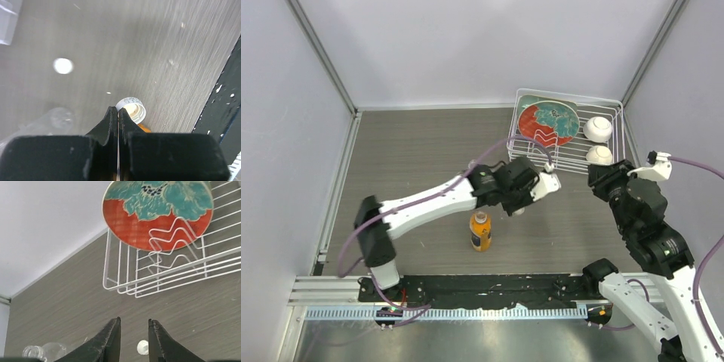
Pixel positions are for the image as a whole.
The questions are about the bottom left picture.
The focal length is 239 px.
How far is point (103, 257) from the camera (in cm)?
71.8
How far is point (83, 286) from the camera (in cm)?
72.6
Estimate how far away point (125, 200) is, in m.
0.465
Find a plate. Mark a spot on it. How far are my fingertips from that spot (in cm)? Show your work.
Where the fingertips would meet: at (132, 325), depth ≈ 14.9 cm
Plate: at (157, 205), depth ≈ 47.1 cm
Forward = object depth − fingertip depth = 47.1 − 14.9 = 32.2 cm
Right of the fingertips ≈ 4.4 cm
Down from the fingertips ≈ -19.8 cm
Distance = √(forward² + right² + down²) = √(32.2² + 4.4² + (-19.8)²) = 38.1 cm
